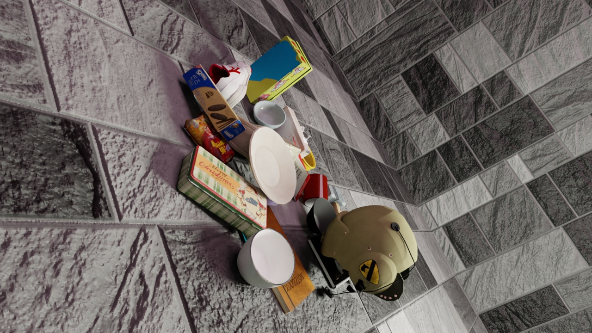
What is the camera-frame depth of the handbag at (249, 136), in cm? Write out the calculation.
Edge pixels: (237, 135), (299, 160)
Real size parallel to the image plane ≈ 17.4 cm
Apparent size = sqrt((299 - 237)^2 + (160 - 135)^2) = 67 px
Focal length ≈ 420 px
Distance = focal length * real size / apparent size = 420 * 17.4 / 67 = 109.1 cm
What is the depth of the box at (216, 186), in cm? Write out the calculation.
Edge pixels: (182, 163), (266, 225)
Real size parallel to the image plane ≈ 21.7 cm
Apparent size = sqrt((266 - 182)^2 + (225 - 163)^2) = 104 px
Distance = focal length * real size / apparent size = 420 * 21.7 / 104 = 87.6 cm
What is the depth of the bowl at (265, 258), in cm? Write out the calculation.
Edge pixels: (266, 228), (266, 288)
Real size parallel to the image plane ≈ 11.9 cm
Apparent size = 288 - 228 = 60 px
Distance = focal length * real size / apparent size = 420 * 11.9 / 60 = 83.3 cm
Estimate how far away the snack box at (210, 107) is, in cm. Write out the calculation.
Edge pixels: (190, 69), (236, 137)
Real size parallel to the image plane ≈ 19.6 cm
Apparent size = sqrt((236 - 190)^2 + (137 - 69)^2) = 82 px
Distance = focal length * real size / apparent size = 420 * 19.6 / 82 = 100.4 cm
